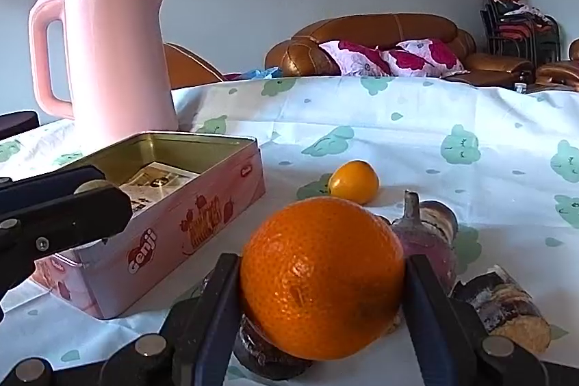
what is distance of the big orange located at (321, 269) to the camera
9.9 cm.

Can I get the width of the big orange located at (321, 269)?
4.2 cm.

